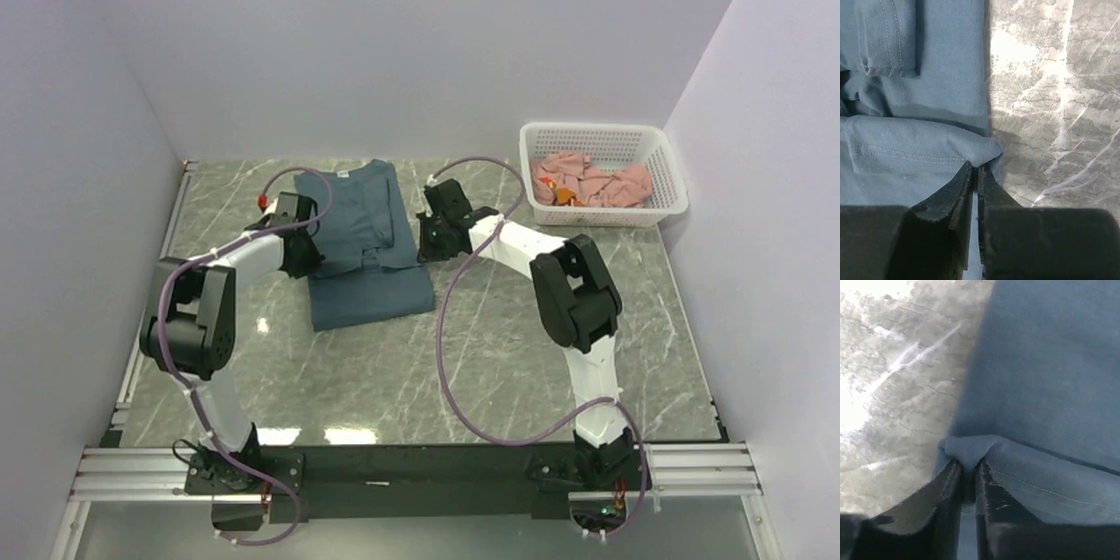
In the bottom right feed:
How much is the distance from the cloth at pixel 1101,355 to the point at 871,368 in centimeters? Tell me briefly. About 11.3 centimeters apart.
How far into the scene is the cloth at pixel 1101,355, counting from the camera in centimeters? Tell me briefly. I'd say 15.7 centimeters.
Less than 6.9 centimeters from the camera: is that where the point at 1103,323 is? No
distance from the point at 908,387 to the point at 893,492 in centimeters? Tell me briefly. Around 5.8 centimeters, point to point.
